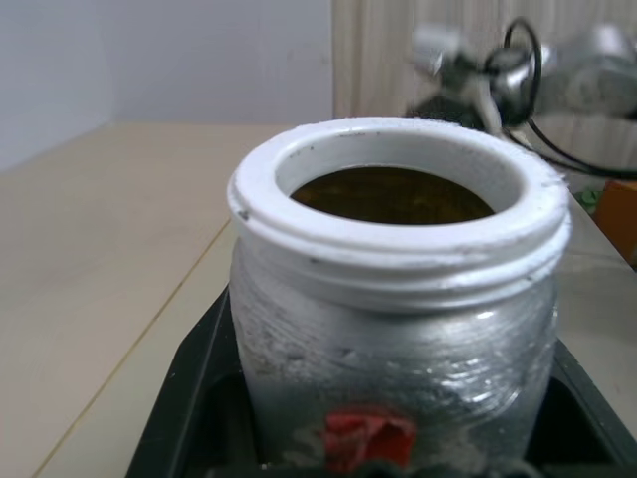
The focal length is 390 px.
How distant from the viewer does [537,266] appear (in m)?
0.054

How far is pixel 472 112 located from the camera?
31.3cm

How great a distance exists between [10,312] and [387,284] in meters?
0.403

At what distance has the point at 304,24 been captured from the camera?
84.0cm

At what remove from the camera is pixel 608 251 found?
15.64 inches

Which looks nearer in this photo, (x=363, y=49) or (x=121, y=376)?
(x=121, y=376)

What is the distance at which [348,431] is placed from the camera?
5.9 cm

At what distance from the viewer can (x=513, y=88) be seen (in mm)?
315

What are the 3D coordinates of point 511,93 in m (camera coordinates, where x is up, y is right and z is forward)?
(0.120, 0.156, 0.316)

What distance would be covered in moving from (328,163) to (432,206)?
0.020 m

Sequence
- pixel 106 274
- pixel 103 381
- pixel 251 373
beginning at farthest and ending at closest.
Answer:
1. pixel 106 274
2. pixel 103 381
3. pixel 251 373

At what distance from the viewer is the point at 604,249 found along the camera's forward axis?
0.400 meters

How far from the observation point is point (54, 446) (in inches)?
9.38

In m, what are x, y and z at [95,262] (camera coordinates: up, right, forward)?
(-0.022, -0.228, 0.397)

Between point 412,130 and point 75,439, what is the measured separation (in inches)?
11.11

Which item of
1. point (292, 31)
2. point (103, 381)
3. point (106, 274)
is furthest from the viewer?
point (292, 31)

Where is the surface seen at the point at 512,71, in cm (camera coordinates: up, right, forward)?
(13.7, 15.7, 31.5)

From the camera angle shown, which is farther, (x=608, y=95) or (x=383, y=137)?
(x=608, y=95)

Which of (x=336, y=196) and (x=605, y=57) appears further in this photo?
(x=605, y=57)

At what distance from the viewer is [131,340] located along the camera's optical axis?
1.014ft

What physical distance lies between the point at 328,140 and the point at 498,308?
3.7 centimetres

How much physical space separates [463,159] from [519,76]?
0.311m
